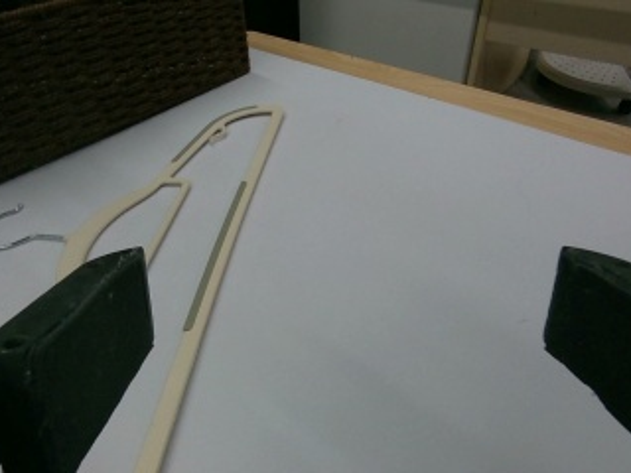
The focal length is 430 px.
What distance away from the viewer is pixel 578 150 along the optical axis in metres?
0.371

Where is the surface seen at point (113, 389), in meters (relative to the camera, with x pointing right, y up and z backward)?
(-0.037, -0.028, -0.077)

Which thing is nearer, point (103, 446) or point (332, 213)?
point (103, 446)

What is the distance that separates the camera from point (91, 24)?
1.218 ft

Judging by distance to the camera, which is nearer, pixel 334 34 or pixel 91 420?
pixel 91 420

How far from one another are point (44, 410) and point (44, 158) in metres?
0.402

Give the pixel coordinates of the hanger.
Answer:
(221, 245)

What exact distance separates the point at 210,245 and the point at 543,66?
1.786m

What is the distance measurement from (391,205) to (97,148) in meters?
0.290

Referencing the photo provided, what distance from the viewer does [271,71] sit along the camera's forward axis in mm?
528

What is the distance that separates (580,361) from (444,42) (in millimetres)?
1529

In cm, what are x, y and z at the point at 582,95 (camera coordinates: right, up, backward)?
(104.5, 55.2, -168.1)

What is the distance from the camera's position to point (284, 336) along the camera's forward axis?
0.811 feet

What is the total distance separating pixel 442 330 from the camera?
0.246m

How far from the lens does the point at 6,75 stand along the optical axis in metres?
0.340

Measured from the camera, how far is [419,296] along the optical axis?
0.264 metres

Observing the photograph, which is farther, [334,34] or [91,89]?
[334,34]

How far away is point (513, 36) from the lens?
4.408ft
